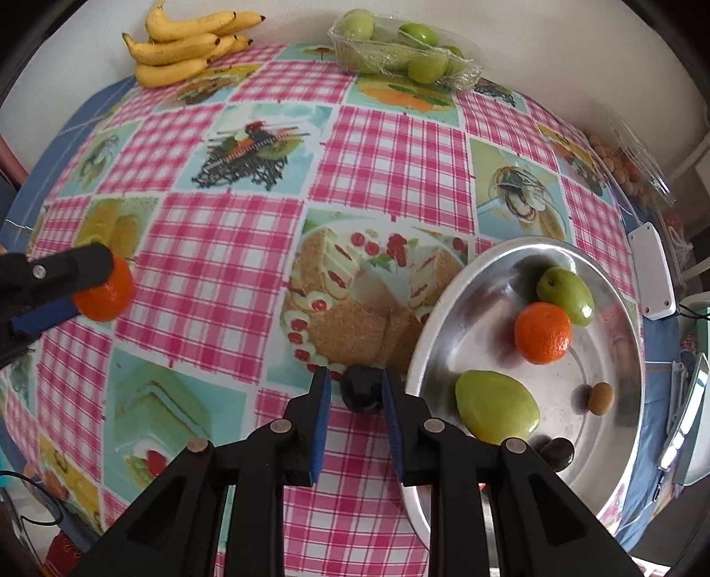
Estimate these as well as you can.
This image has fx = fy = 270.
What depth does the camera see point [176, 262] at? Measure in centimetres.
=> 16.1cm
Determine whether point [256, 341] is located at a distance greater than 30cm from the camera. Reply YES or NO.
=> NO
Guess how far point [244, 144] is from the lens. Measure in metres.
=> 0.193m
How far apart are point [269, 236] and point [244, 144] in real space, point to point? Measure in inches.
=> 4.1in
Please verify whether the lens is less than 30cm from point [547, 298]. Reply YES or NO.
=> YES
